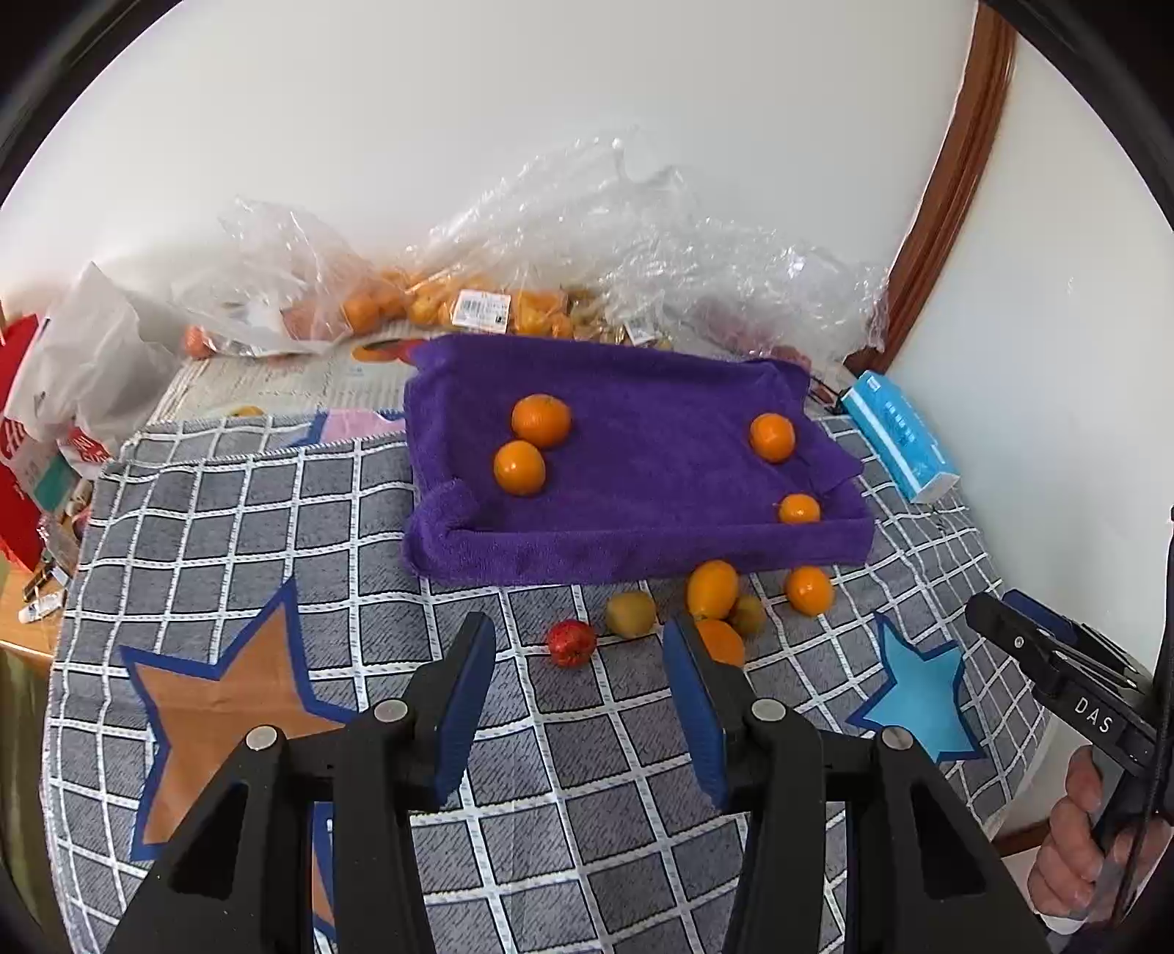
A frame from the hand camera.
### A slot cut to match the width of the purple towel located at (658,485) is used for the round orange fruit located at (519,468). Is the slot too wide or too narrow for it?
Too wide

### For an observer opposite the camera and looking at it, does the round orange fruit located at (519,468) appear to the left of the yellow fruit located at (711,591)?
No

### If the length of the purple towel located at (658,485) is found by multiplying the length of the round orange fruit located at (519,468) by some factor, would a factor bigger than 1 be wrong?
No

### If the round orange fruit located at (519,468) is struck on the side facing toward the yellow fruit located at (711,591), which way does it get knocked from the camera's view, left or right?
Left

